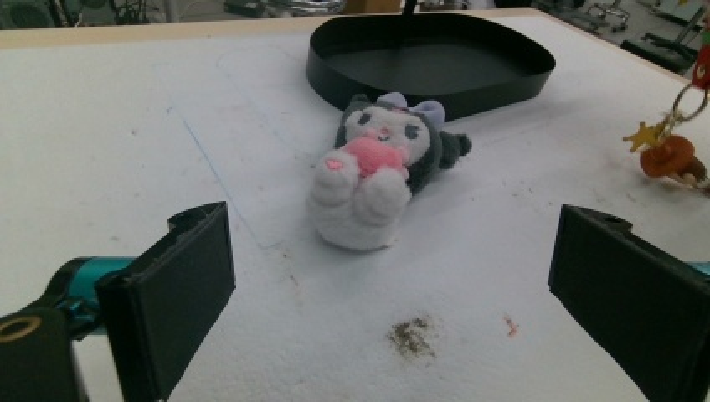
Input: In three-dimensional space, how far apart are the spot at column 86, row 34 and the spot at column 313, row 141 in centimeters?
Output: 25.2 centimeters.
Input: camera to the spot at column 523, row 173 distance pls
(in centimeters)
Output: 28.9 centimeters.
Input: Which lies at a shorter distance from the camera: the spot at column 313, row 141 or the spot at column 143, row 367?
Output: The spot at column 143, row 367.
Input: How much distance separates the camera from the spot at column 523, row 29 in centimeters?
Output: 57.1 centimeters.
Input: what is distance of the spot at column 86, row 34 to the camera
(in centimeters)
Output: 33.2 centimeters.
